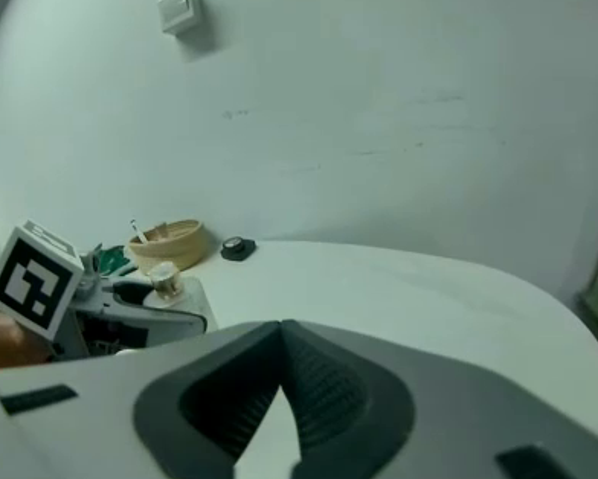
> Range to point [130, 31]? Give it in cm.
Somewhere near 35.8 centimetres.
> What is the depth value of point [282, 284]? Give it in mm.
About 430 millimetres.
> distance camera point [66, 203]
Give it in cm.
I'd estimate 68.7 centimetres.
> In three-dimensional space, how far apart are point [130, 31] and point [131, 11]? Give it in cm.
About 5.8 centimetres, straight-line.
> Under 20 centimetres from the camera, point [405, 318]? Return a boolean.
false
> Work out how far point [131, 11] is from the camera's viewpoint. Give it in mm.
Estimated at 329 millimetres.
